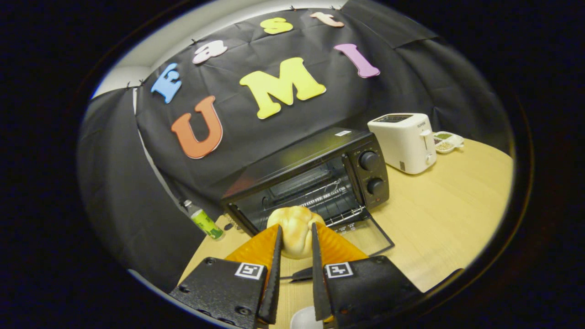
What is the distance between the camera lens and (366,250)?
218 millimetres

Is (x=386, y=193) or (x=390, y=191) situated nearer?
(x=386, y=193)

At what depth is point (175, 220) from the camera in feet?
1.950

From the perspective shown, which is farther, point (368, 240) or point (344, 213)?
point (344, 213)

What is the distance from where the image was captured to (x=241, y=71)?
1.910 feet

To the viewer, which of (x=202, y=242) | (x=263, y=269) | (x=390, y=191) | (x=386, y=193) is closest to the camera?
(x=263, y=269)

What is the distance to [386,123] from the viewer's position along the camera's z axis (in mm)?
355

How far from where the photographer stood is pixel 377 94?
23.42 inches

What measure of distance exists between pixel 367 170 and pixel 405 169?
0.197 meters

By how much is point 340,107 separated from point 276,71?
38.4 centimetres

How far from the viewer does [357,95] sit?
59.6cm

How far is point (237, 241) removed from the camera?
0.406 meters

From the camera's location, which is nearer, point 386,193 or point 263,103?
point 386,193

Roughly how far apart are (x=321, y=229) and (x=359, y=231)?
0.663 feet

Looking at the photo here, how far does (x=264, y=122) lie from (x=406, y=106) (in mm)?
800

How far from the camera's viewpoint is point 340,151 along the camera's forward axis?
0.247m

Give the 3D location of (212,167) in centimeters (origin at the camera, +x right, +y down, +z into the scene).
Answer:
(-41.9, -1.8, 66.9)

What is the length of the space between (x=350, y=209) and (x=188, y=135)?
2.733 ft

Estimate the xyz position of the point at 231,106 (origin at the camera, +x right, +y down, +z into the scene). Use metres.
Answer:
(-0.313, -0.358, 0.620)

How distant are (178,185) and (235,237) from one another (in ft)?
1.951

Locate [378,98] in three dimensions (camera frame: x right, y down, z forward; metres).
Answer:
(0.428, -0.430, 0.602)

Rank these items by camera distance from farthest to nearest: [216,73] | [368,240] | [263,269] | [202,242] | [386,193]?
[216,73]
[202,242]
[386,193]
[368,240]
[263,269]

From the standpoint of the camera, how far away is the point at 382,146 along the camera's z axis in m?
0.423
